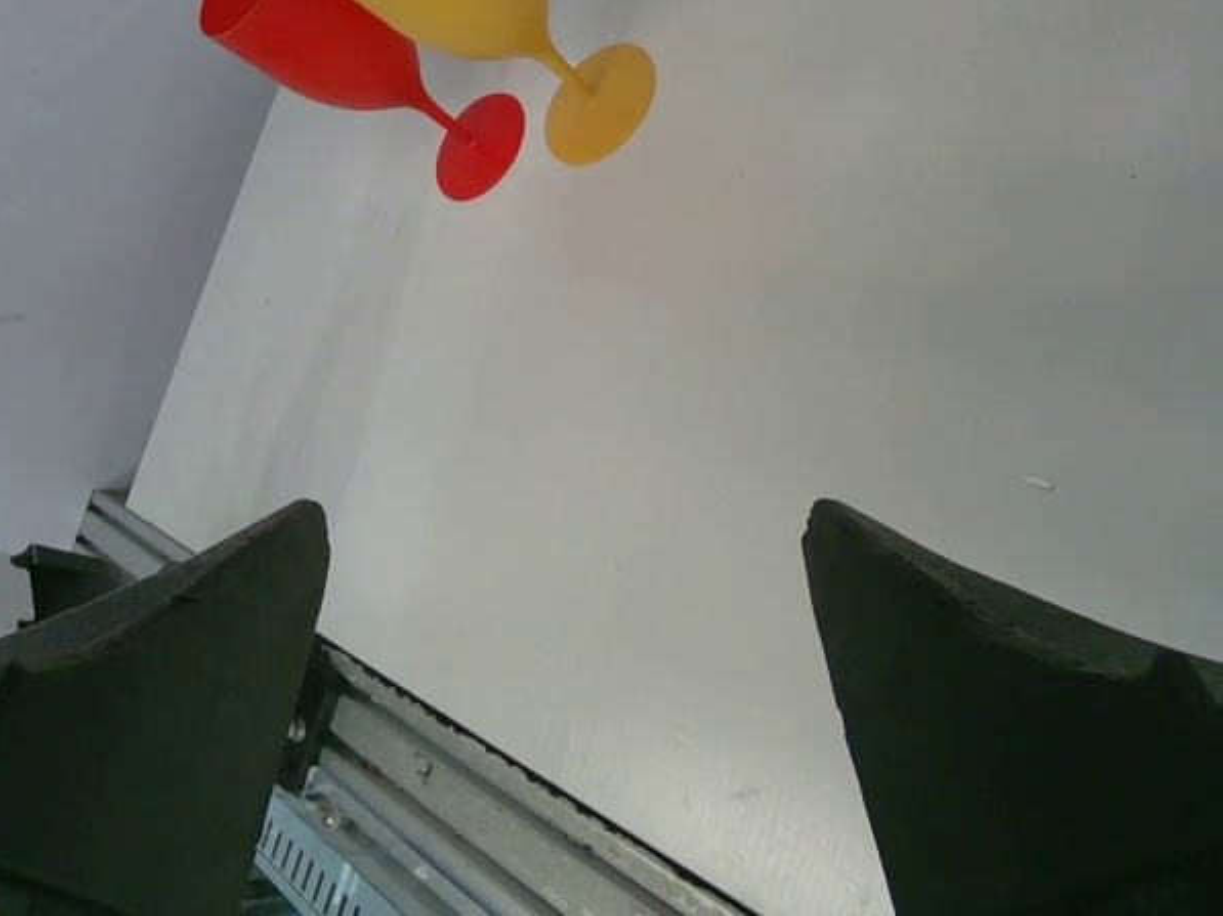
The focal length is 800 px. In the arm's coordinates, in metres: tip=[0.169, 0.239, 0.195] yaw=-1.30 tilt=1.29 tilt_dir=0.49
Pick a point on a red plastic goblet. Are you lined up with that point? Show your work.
Red plastic goblet: pixel (269, 9)
Where the gripper would land if lowered vertically: (871, 598)
Gap right in the image: about -0.192 m
Gap up in the image: about 0.263 m
Image right, in the arm's axes = (cos(yaw), sin(yaw)) = (cos(-1.30), sin(-1.30)) = (0.267, -0.964)
Image up, in the arm's axes = (-sin(yaw), cos(yaw)) = (0.964, 0.267)
Move = gap right * image right + gap up * image up = -0.192 * (0.267, -0.964) + 0.263 * (0.964, 0.267) = (0.202, 0.255) m
Goal = tip + move = (0.169, 0.239) + (0.202, 0.255) = (0.371, 0.494) m
Length of the move = sqrt(0.202^2 + 0.255^2) = 0.325 m
Lined up (within 0.02 m)? 0.325 >= 0.02, so no
